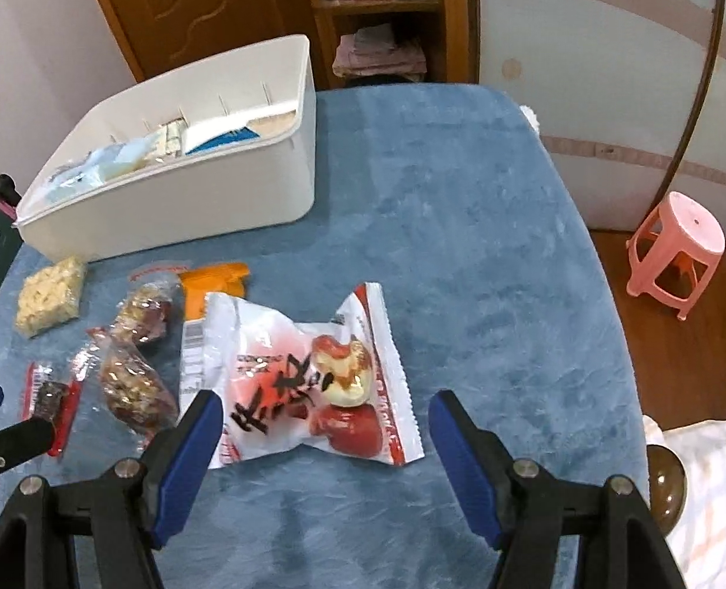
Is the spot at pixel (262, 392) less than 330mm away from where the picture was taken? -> Yes.
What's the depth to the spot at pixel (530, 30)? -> About 573mm.
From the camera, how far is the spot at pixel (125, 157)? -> About 277mm.
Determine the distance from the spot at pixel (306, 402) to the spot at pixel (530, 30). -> About 863mm.
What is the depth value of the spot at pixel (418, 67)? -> About 904mm.
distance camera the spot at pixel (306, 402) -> About 153mm.
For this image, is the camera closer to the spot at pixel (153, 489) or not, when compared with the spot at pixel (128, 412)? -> Yes.
